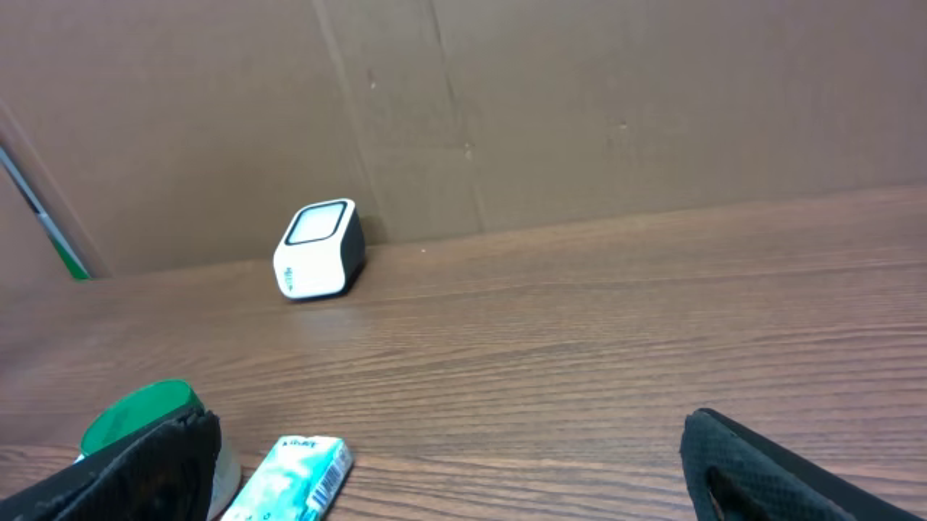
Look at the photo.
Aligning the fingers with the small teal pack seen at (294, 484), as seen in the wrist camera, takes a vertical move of 7 inches down.
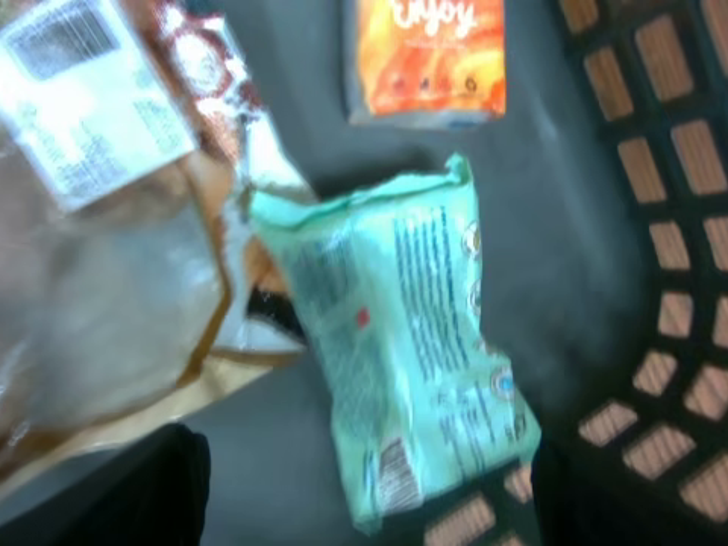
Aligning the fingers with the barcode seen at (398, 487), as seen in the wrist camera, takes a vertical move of 3 inches down.
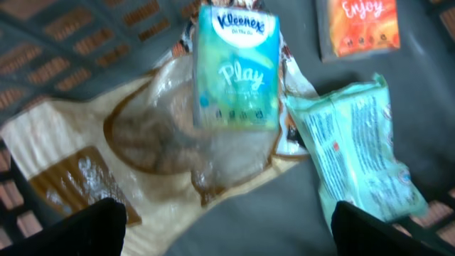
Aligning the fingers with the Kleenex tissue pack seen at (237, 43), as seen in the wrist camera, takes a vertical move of 2 inches up.
